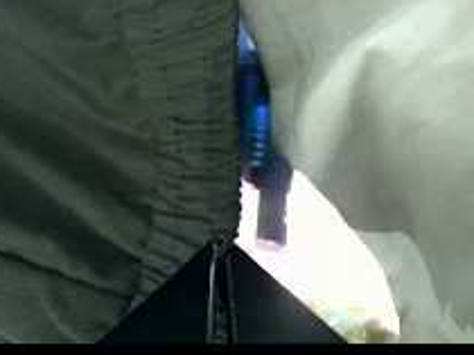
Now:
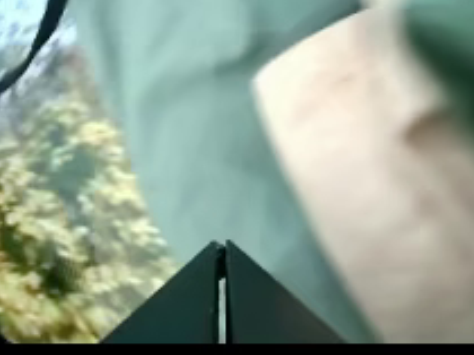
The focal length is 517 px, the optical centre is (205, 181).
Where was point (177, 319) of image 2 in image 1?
on the gripper
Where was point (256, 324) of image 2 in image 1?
on the gripper
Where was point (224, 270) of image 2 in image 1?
on the gripper
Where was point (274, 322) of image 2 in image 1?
on the gripper
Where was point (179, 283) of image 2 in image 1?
on the gripper
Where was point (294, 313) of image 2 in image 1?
on the gripper
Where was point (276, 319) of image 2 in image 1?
on the gripper
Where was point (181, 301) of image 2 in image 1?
on the gripper
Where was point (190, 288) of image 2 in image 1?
on the gripper
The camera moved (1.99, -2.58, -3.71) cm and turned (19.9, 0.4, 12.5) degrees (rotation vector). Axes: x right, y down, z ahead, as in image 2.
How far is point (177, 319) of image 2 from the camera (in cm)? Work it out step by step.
Match in image 1: it moves with the camera, so can't triangulate
Depth ≈ 10.8 cm
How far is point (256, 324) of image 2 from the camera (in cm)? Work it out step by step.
Match in image 1: it moves with the camera, so can't triangulate
Depth ≈ 11.0 cm
